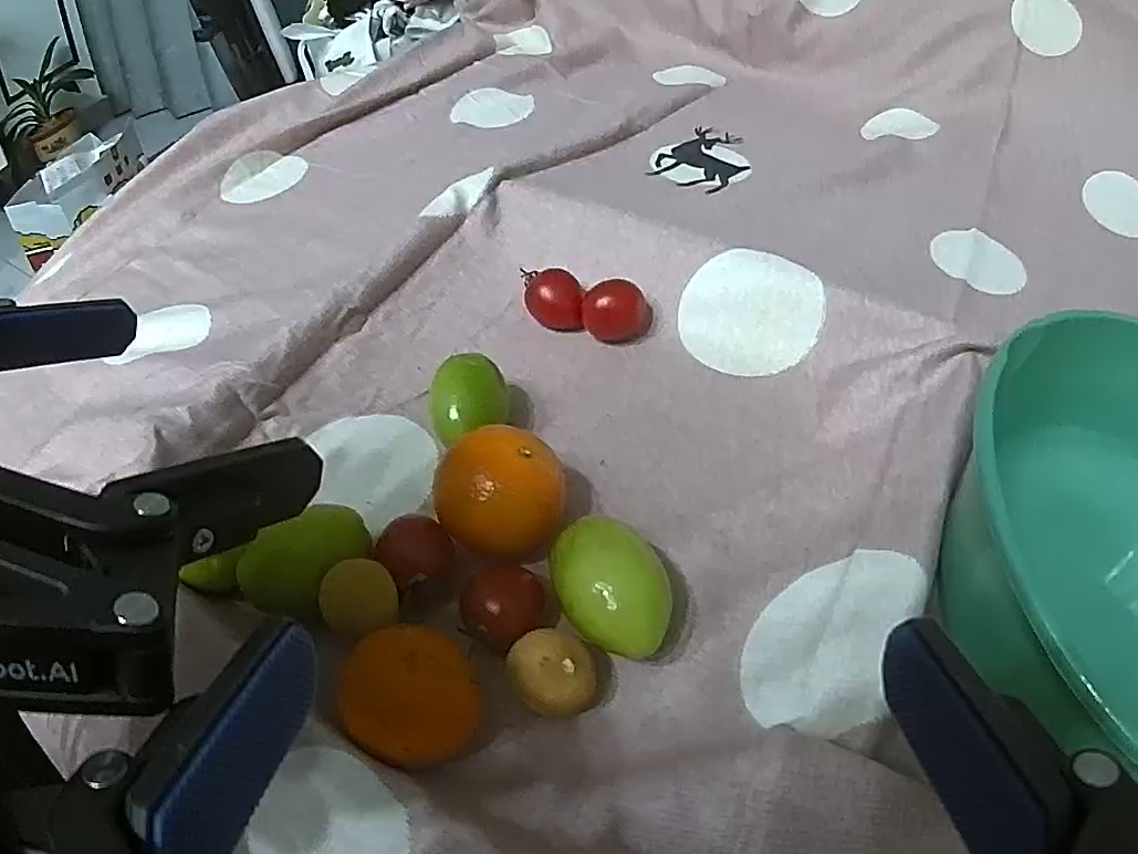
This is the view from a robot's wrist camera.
If the picture loses rows of pixels from its bottom, does the small red tomato at pixel (x=618, y=314) outlast the dark red tomato at pixel (x=502, y=604)?

Yes

With two side-by-side cameras at this spot, which would have the bigger pixel offset between views: the dark red tomato at pixel (x=502, y=604) or the small red tomato at pixel (x=618, y=314)?

The dark red tomato

